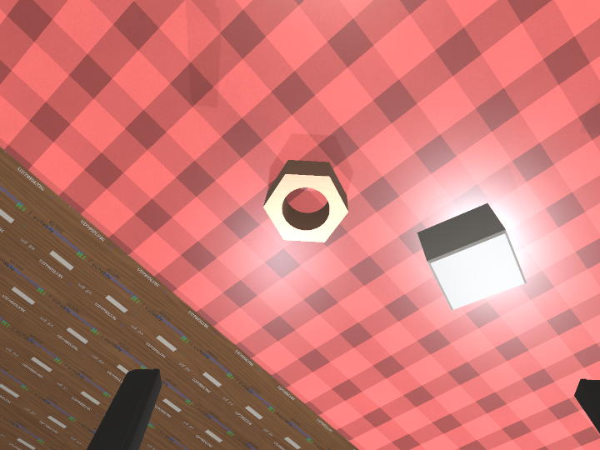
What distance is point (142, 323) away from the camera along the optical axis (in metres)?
1.084

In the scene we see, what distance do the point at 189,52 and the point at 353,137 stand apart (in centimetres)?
6.1

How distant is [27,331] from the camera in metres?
1.113

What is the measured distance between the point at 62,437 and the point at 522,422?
140.5cm

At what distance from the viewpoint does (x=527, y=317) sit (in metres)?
0.197

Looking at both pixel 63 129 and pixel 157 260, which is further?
pixel 157 260

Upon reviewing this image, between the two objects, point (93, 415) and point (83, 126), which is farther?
point (93, 415)

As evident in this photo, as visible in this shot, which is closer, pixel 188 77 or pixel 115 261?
pixel 188 77

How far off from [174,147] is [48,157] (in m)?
0.048

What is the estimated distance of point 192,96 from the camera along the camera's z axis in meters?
0.160

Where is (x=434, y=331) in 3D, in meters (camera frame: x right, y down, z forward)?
(0.058, 0.046, 0.203)

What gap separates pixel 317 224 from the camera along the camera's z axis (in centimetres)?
16.9

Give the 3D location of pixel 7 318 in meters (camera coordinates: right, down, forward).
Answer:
(-0.683, 0.219, 1.097)

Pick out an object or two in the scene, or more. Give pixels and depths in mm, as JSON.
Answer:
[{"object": "block", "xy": [471, 257], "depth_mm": 160}, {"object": "nut", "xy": [301, 221], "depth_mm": 173}]

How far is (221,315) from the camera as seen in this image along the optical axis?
20.5 centimetres

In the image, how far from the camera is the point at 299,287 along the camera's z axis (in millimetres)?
196

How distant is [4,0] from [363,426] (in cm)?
22.9

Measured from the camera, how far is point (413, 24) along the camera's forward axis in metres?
0.146
